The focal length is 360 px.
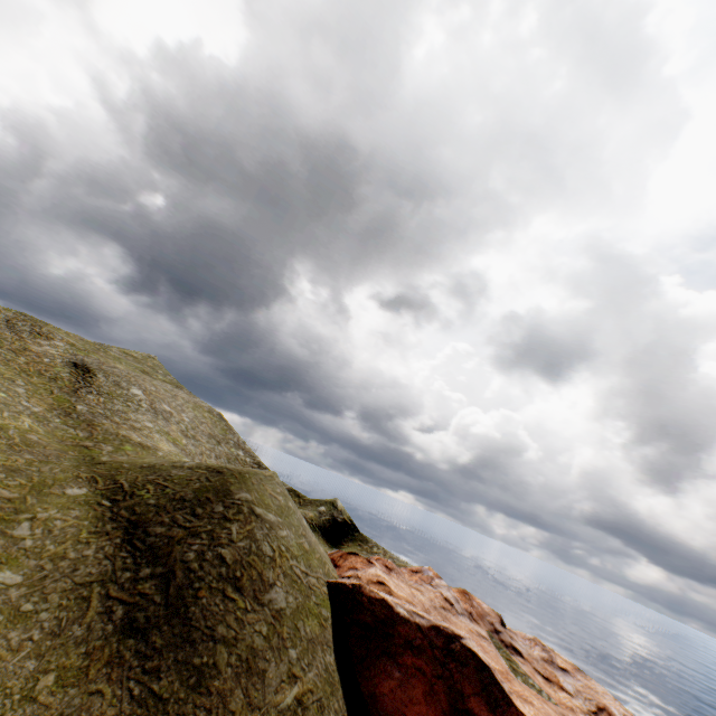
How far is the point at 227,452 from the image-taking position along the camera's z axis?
54.0 meters

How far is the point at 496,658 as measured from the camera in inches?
1144

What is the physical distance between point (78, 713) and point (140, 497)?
11.5 m

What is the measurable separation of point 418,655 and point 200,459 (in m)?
35.3

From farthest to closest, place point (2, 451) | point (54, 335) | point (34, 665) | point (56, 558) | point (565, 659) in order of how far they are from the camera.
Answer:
point (54, 335) > point (565, 659) > point (2, 451) > point (56, 558) > point (34, 665)

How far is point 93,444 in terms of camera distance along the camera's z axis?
30.9 m

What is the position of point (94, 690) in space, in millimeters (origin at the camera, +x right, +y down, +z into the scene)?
(-10292, 13001, 13984)

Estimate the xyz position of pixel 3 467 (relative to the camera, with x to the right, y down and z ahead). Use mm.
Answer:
(-22238, 6851, 22484)

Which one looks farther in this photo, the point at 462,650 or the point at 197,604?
the point at 462,650

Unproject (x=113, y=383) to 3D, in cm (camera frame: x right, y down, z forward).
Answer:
(-3181, 328, 4659)

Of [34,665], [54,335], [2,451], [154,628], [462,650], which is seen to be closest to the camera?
[34,665]

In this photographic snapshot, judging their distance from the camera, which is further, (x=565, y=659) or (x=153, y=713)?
(x=565, y=659)

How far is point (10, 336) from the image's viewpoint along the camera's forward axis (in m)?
43.8

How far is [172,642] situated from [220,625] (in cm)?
221

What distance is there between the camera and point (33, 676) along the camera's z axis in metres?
13.6

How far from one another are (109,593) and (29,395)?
2666cm

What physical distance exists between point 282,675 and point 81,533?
13.1 m

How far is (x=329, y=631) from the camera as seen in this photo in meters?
22.4

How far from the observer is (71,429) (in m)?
32.2

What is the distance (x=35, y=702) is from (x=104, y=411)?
101ft

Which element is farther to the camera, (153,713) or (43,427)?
(43,427)

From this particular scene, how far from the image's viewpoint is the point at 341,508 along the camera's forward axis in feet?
157

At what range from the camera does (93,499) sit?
73.5 ft
